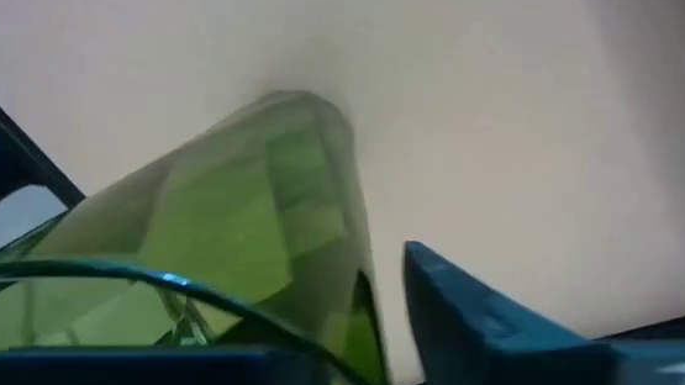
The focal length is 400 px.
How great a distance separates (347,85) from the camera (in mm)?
204

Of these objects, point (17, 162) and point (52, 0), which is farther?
point (17, 162)

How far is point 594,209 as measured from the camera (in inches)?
8.58

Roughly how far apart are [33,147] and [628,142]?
333mm

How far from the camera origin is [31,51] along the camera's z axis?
0.694 ft

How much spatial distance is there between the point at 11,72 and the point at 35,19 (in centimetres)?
3.7

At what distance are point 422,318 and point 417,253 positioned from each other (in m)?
0.016

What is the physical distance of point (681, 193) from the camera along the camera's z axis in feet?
0.677

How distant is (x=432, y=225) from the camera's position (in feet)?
0.781

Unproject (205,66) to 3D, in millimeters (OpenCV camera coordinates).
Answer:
(-70, -64, 205)

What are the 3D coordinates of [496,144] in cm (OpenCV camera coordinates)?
(8.1, -2.5, 21.2)

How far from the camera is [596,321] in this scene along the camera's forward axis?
0.260 m

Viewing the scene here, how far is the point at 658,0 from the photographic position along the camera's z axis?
168mm

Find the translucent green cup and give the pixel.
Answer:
(235,259)

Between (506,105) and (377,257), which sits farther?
(377,257)

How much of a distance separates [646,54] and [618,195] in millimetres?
72

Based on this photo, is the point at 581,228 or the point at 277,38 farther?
the point at 581,228

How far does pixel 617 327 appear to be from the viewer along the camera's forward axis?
0.261m
